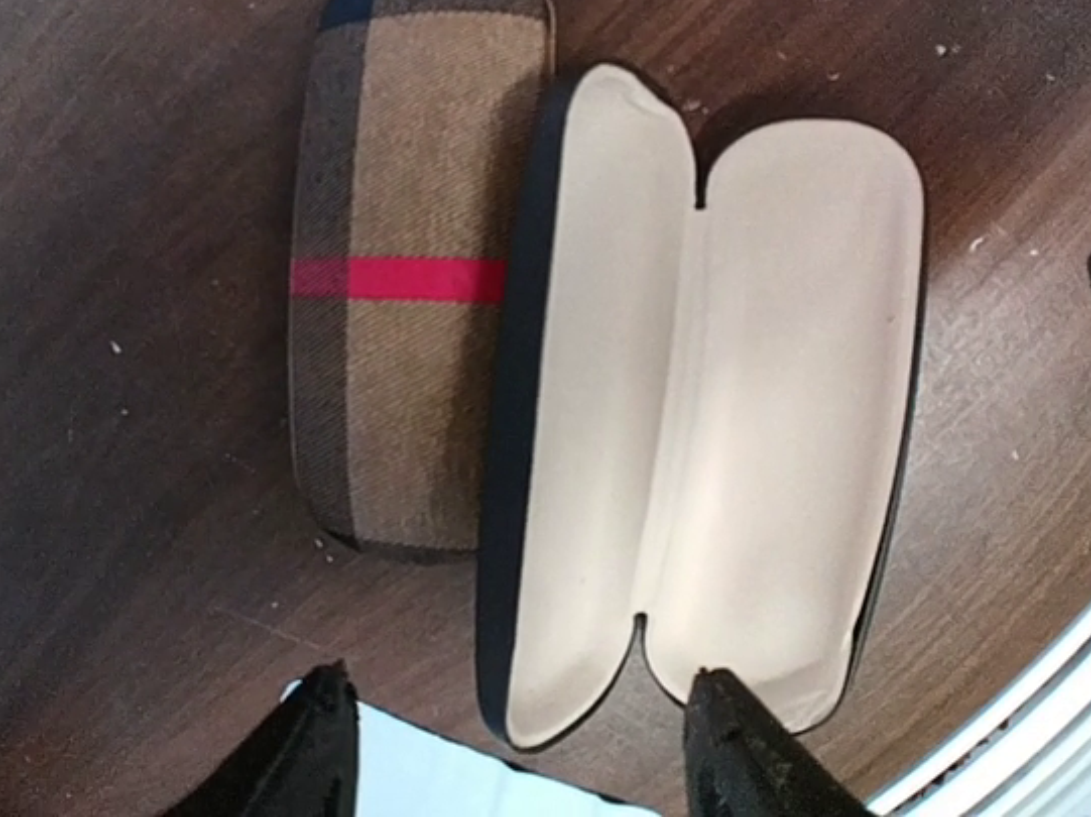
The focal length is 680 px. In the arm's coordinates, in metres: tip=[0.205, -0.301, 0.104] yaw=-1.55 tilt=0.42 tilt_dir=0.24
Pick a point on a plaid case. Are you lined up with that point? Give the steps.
Plaid case: at (430, 59)
Going straight down, the gripper lands at: (538, 613)
Error right in the image ≈ -0.027 m
Error up in the image ≈ 0.120 m
Image right, in the arm's axes = (cos(yaw), sin(yaw)) = (cos(-1.55), sin(-1.55)) = (0.021, -1.000)
Image up, in the arm's axes = (-sin(yaw), cos(yaw)) = (1.000, 0.021)
Move = error right × image right + error up × image up = -0.027 × (0.021, -1.000) + 0.120 × (1.000, 0.021) = (0.119, 0.030) m
Target = tip + move = (0.205, -0.301) + (0.119, 0.030) = (0.324, -0.271) m
Length of the move = √(0.119² + 0.030²) = 0.123 m
Lined up (within 0.02 m)? 0.123 ≥ 0.02, so no
